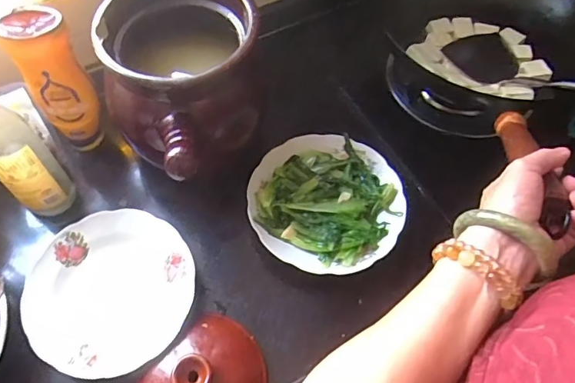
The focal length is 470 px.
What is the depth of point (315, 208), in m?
0.598
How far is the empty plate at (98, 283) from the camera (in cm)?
56.5
